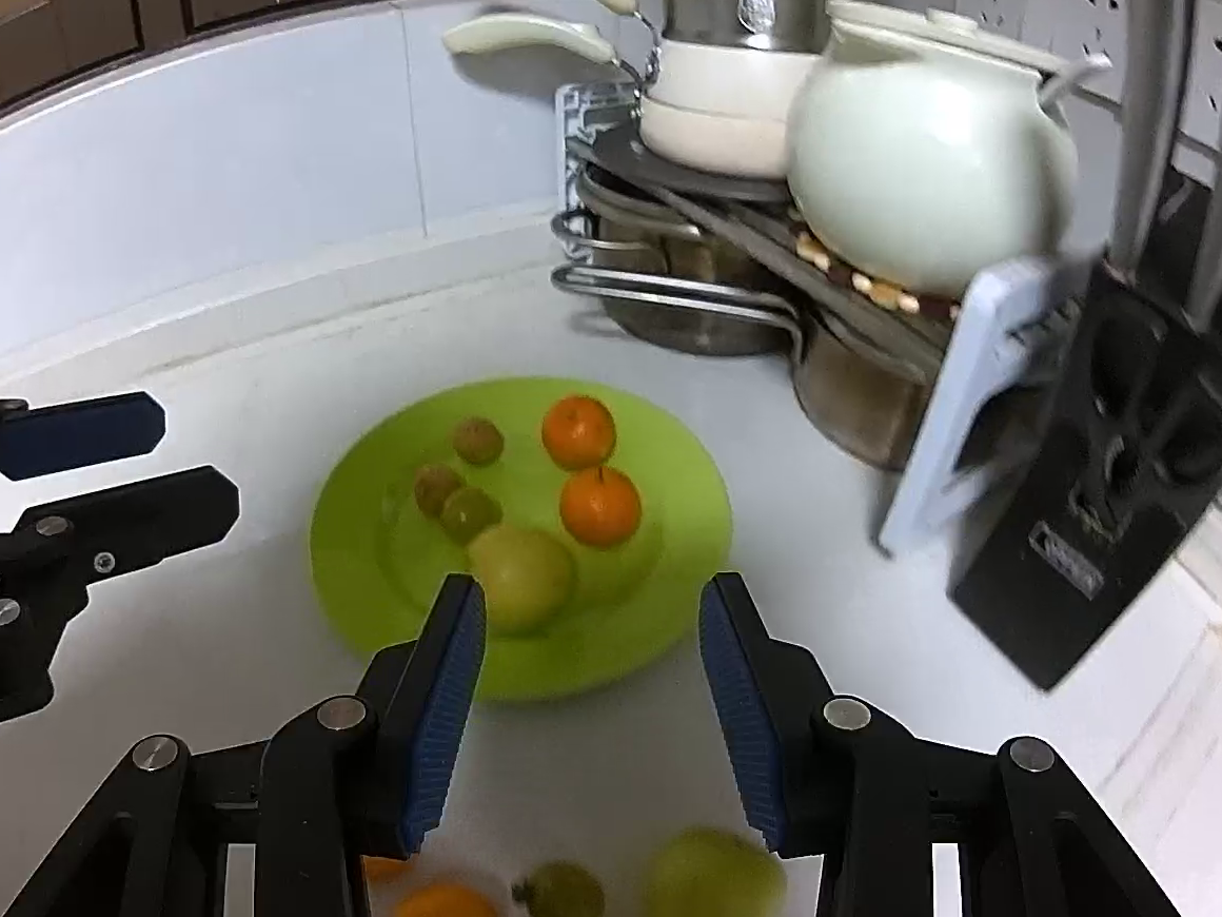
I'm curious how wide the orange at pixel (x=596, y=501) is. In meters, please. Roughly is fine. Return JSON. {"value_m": 0.04}
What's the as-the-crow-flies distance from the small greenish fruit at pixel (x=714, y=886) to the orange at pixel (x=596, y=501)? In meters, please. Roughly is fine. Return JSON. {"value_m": 0.19}
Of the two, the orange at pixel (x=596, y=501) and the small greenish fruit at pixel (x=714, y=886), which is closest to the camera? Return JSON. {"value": "small greenish fruit"}
